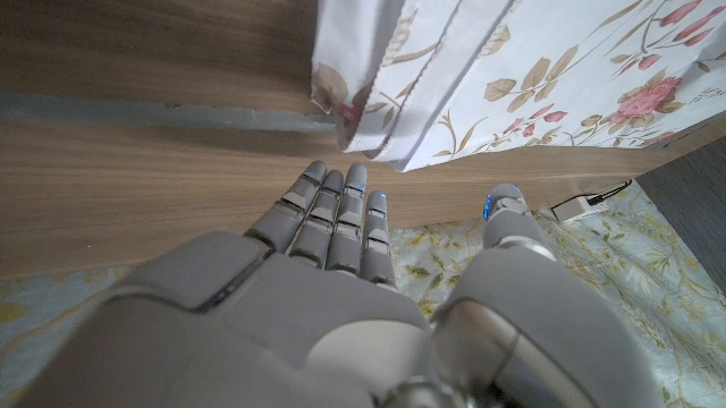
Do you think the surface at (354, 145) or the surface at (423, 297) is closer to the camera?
surface at (354, 145)

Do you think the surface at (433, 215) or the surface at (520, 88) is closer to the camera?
surface at (520, 88)

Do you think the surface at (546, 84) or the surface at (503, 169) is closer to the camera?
surface at (546, 84)

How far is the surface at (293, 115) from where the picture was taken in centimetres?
18.3

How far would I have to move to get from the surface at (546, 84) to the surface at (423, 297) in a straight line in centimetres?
35.5

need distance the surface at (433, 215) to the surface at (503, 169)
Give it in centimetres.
14.9

